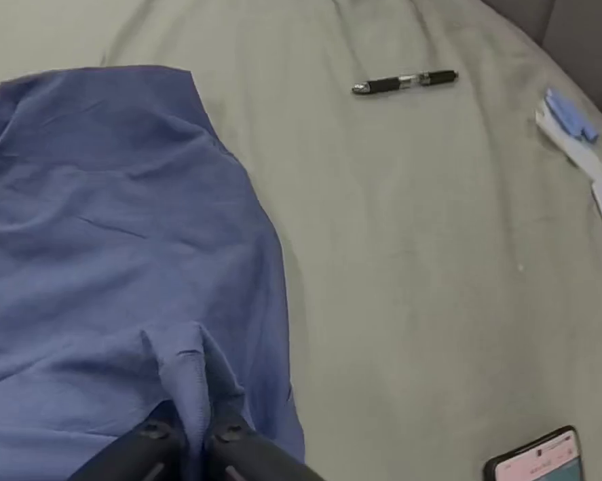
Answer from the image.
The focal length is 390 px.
1. Report the depth value at pixel (151, 176). Measure in m.
0.226 metres
2. Quick check: how far is pixel (227, 332) from pixel (389, 202)? Measure in m.
0.152 metres
3. From this vantage point, how far off is pixel (268, 78)? Measure in m.
0.336 metres
